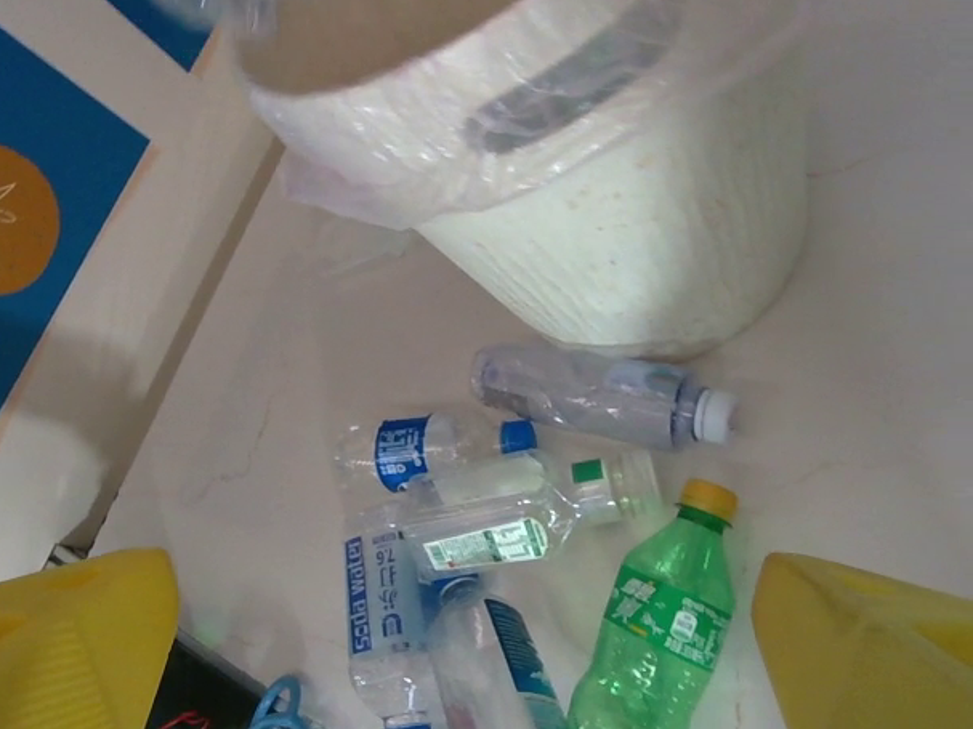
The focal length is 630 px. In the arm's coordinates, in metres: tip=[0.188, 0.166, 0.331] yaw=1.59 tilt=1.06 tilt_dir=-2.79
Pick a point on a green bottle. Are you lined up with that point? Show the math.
Green bottle: at (661, 616)
Where the gripper would land if lowered straight down: (763, 673)
Error right in the picture ≈ -0.036 m
Error up in the picture ≈ 0.025 m
Picture right, in the arm's axes = (cos(yaw), sin(yaw)) = (cos(1.59), sin(1.59)) = (-0.019, 1.000)
Picture up, in the arm's axes = (-sin(yaw), cos(yaw)) = (-1.000, -0.019)
Move = error right × picture right + error up × picture up = -0.036 × (-0.019, 1.000) + 0.025 × (-1.000, -0.019) = (-0.024, -0.036) m
Target = tip + move = (0.188, 0.166) + (-0.024, -0.036) = (0.164, 0.130) m
Length of the move = √((-0.024)² + (-0.036)²) = 0.043 m
Lined up (within 0.02 m)? 0.043 ≥ 0.02, so no
